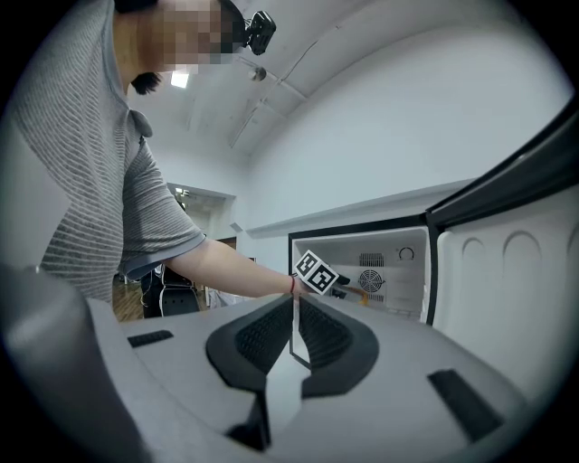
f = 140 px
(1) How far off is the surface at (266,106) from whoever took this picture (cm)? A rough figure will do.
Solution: Around 153 cm.
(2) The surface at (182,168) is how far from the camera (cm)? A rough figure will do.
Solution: Around 186 cm.
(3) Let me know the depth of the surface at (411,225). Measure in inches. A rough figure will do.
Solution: Around 8 in.
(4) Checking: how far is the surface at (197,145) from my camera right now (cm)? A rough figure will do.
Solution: Around 197 cm.
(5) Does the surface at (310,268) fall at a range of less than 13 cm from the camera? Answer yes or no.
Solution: No.
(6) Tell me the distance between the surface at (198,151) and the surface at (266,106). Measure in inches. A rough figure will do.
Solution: Around 56 in.
